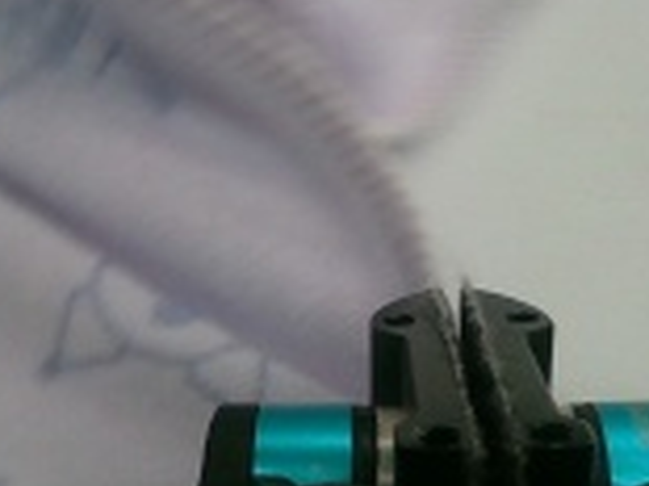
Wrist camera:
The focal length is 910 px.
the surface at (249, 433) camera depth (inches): 3.1
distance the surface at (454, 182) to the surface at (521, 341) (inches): 2.5
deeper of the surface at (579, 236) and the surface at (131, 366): surface at (579, 236)
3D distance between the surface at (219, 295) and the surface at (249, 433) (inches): 1.2
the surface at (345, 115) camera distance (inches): 5.2
